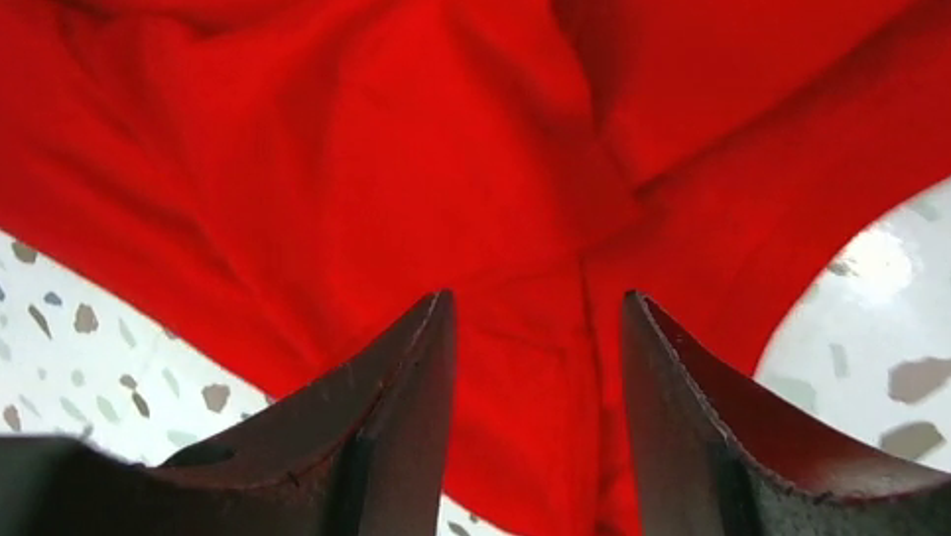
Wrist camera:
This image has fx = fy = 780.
Gripper pointing at the red cloth at [302, 32] with under 4 cm of offset from its axis? Yes or no?
=> no
would 20 cm of forward travel leave the gripper short of the red cloth at [302, 32]
Yes or no?
=> no
